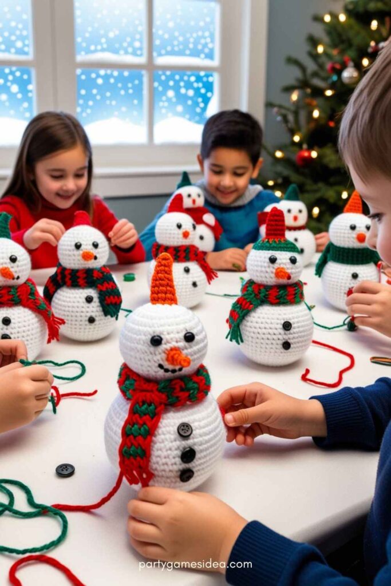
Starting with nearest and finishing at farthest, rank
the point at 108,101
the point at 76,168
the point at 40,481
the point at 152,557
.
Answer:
the point at 152,557 < the point at 40,481 < the point at 76,168 < the point at 108,101

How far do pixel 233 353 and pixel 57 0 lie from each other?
178 centimetres

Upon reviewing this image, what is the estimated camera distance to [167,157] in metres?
2.51

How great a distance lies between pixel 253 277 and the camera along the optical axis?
82cm

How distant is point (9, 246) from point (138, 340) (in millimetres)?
356

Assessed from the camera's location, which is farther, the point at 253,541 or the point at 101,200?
the point at 101,200

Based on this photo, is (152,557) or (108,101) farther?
(108,101)

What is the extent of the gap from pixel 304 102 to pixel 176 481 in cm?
227

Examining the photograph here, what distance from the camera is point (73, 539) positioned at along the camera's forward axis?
48cm

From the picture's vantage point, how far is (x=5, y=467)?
0.58m

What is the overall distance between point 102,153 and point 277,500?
204cm

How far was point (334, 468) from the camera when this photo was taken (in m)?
0.59

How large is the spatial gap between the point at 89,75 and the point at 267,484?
2.07 m

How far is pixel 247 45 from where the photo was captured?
2414 millimetres

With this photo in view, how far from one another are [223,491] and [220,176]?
1202 mm

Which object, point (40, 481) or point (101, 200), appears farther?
point (101, 200)

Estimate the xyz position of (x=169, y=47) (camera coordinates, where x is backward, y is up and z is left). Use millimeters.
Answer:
(-2395, 1022, 107)

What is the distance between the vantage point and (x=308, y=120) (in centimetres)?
245

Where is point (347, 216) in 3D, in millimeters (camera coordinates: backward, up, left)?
(-1019, 137, -270)

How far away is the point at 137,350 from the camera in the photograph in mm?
501

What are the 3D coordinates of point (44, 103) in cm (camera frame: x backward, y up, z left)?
(-219, 72, 57)

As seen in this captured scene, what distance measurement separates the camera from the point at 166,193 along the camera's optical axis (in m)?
2.45

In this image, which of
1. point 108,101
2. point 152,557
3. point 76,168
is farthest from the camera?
point 108,101
